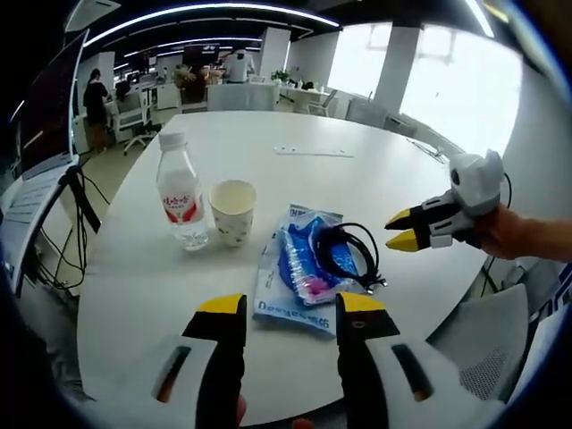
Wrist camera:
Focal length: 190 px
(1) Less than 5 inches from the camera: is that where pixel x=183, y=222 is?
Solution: nope
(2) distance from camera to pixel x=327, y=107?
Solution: approximately 105.2 inches
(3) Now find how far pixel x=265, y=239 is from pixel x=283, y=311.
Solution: approximately 5.0 inches
